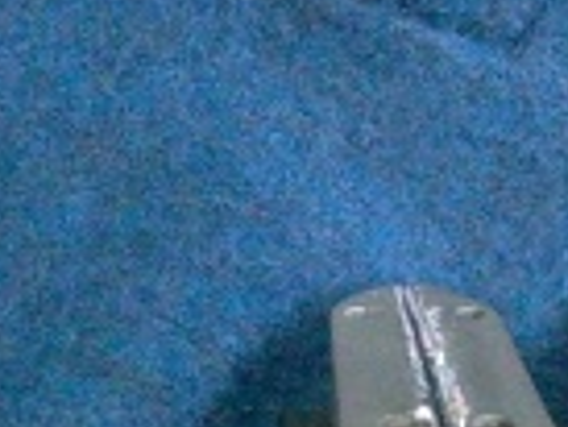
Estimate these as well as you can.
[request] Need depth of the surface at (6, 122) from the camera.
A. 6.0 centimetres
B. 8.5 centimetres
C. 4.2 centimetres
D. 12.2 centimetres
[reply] D.
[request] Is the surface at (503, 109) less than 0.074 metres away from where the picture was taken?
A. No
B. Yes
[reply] A.
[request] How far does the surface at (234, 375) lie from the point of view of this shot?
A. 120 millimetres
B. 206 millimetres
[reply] A.
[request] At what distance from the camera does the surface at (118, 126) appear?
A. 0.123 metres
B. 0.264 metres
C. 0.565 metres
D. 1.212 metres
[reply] A.
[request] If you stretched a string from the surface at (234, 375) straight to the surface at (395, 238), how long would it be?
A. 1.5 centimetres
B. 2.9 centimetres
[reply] B.
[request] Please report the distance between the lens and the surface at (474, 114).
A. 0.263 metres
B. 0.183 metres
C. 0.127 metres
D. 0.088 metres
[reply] C.
